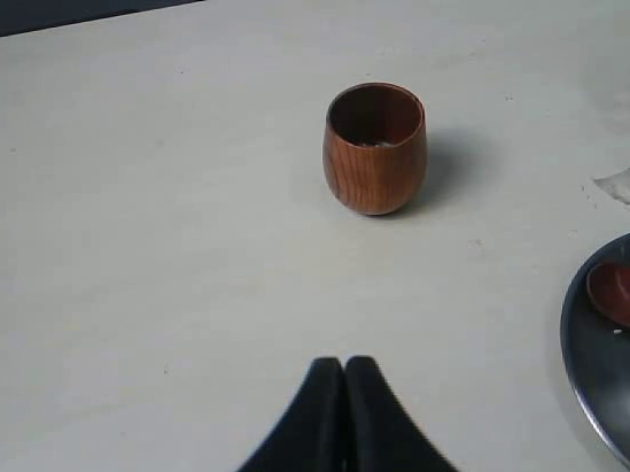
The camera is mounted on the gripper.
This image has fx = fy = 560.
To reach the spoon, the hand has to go right.
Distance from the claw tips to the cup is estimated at 13 inches.
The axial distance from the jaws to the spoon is 9 inches.
